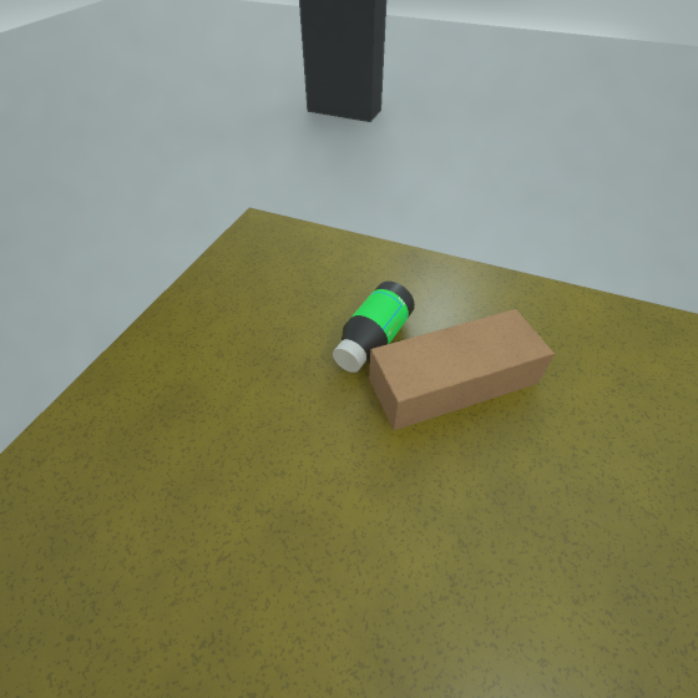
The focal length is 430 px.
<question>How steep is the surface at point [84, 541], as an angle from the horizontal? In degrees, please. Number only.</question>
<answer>0</answer>
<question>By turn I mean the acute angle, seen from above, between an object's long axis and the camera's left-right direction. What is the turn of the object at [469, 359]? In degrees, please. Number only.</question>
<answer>20</answer>
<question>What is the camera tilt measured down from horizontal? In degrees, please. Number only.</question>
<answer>50</answer>
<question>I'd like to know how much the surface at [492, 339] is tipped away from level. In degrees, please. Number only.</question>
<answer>0</answer>
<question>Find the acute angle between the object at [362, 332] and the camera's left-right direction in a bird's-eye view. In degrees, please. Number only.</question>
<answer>58</answer>
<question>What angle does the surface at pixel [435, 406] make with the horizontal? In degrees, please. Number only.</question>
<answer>90</answer>
